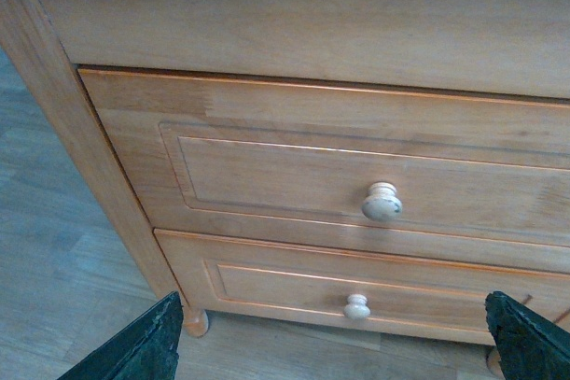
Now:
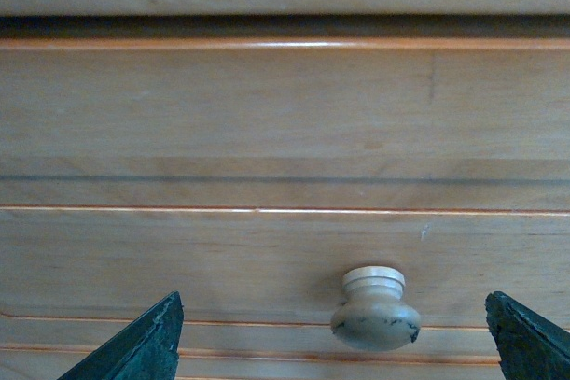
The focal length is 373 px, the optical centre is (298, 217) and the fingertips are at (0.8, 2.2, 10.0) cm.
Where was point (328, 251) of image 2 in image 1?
[364, 173]
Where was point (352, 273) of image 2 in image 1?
[372, 185]
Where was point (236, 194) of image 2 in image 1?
[330, 142]
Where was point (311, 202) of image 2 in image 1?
[362, 148]
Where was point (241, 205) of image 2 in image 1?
[331, 147]
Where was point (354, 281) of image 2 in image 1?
[373, 188]
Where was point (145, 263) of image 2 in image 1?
[279, 175]
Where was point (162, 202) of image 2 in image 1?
[300, 143]
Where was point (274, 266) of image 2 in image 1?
[338, 180]
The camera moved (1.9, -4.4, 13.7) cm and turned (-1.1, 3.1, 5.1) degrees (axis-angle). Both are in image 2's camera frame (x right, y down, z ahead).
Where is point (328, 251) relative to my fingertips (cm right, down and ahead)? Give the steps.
In image 1: (364, 173)
Lens distortion: small
Without the rotation = (364, 173) rotated by (1.1, -3.1, -5.1) degrees = (339, 161)
Shift in y = 161 − 251 = -90 px
Pixels from centre = 161 − 217 = -56 px
Depth = (focal length × move down − pixels from centre × move ahead) ÷ shift = (373 × (-4.4) − (-56) × 13.7) ÷ (-90) = (-1641.2 − (-767.2)) ÷ (-90) = -874 ÷ (-90) = 9.7 cm
Right of the camera = (x − centre x) × depth ÷ focal length = (328 − 298) × 9.7 ÷ 373 = 0.8 cm
Down from the camera = (y − centre y) × depth ÷ focal length = (251 − 217) × 9.7 ÷ 373 = 0.9 cm
Offset = (right, down, depth) − fingertips = (0.8, 0.9, 9.7) − (0.8, 2.2, 10.0) = (0.0, -1.3, -0.3) cm
Is that point where the fingertips would close? maybe
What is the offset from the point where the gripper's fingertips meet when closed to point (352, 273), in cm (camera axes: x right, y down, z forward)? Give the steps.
In image 1: (372, 185)
Lens distortion: small
Without the rotation = (372, 185) rotated by (1.1, -3.1, -5.1) degrees = (348, 173)
Shift in y = 173 − 273 = -100 px
Pixels from centre = 173 − 217 = -44 px
Depth = (focal length × move down − pixels from centre × move ahead) ÷ shift = (373 × (-4.4) − (-44) × 13.7) ÷ (-100) = (-1641.2 − (-602.8)) ÷ (-100) = -1038.4 ÷ (-100) = 10.4 cm
Right of the camera = (x − centre x) × depth ÷ focal length = (352 − 298) × 10.4 ÷ 373 = 1.5 cm
Down from the camera = (y − centre y) × depth ÷ focal length = (273 − 217) × 10.4 ÷ 373 = 1.6 cm
Offset = (right, down, depth) − fingertips = (1.5, 1.6, 10.4) − (0.8, 2.2, 10.0) = (0.7, -0.6, 0.4) cm
Is that point where the fingertips would close? maybe
